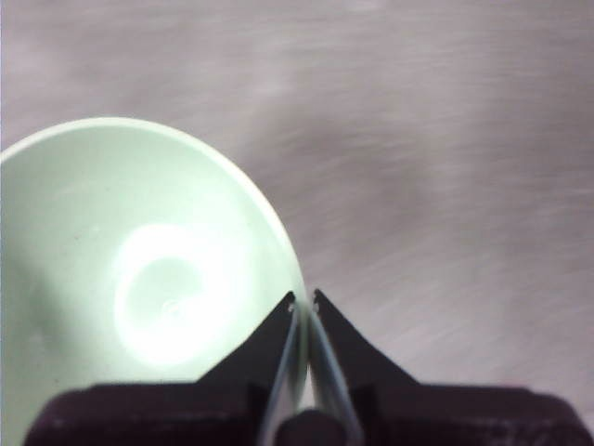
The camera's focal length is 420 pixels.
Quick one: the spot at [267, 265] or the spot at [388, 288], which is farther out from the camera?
spot at [388, 288]

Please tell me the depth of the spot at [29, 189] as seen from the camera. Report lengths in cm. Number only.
14.5

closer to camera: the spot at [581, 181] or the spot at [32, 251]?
spot at [32, 251]

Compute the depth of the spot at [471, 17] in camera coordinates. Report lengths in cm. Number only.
27.9

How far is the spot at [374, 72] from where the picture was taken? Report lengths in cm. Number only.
28.7

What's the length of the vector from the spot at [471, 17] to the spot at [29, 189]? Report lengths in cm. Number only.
27.5

